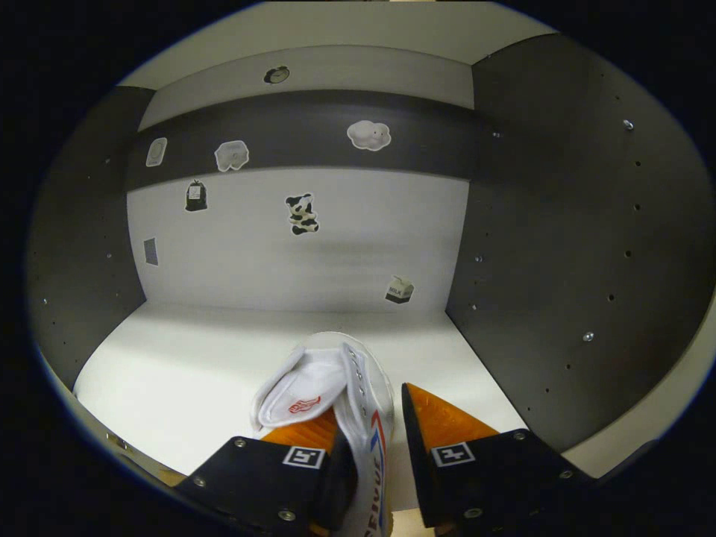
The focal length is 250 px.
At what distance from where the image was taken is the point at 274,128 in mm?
218

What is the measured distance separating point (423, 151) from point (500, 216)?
124mm

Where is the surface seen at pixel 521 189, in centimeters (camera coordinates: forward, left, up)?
(16.6, -14.5, 8.3)

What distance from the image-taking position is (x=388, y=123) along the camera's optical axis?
225 mm

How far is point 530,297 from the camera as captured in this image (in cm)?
15.9

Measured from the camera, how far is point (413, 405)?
108 mm

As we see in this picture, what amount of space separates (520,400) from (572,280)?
0.420 ft

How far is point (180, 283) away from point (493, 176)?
0.442m

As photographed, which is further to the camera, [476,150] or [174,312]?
[174,312]

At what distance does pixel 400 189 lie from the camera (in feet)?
0.853

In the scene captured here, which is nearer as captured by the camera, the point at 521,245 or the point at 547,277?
the point at 547,277

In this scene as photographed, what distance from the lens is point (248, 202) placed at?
25.2cm

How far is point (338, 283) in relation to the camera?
306 millimetres

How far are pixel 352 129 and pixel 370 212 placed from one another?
0.115 meters

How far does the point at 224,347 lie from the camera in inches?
9.17

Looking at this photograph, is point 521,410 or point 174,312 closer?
point 521,410

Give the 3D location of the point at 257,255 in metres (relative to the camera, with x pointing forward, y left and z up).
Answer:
(0.280, 0.126, 0.019)

